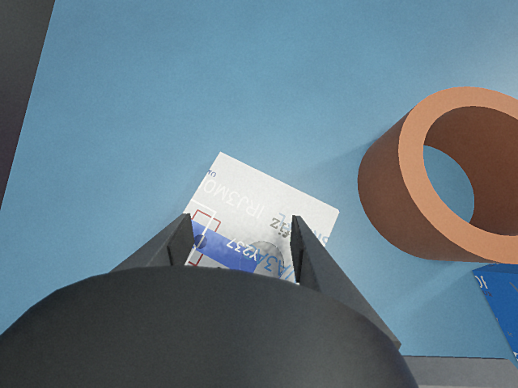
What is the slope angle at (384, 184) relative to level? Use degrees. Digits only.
90

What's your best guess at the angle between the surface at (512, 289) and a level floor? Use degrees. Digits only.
90

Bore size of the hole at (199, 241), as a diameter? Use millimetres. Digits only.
9

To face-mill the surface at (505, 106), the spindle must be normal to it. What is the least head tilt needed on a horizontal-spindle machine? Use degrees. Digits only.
90

